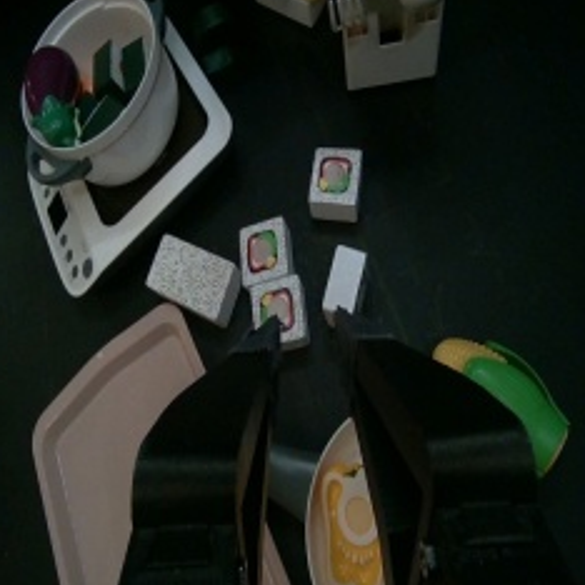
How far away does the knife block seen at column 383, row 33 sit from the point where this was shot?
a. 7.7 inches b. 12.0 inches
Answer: b.
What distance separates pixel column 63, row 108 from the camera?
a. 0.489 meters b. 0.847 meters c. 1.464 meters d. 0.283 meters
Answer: d.
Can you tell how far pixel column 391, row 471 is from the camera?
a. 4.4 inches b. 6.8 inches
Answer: a.
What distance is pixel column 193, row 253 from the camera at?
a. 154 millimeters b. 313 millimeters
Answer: b.
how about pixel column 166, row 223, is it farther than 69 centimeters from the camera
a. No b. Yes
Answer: a.
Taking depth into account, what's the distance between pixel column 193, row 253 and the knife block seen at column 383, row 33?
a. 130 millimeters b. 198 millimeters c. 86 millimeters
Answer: b.
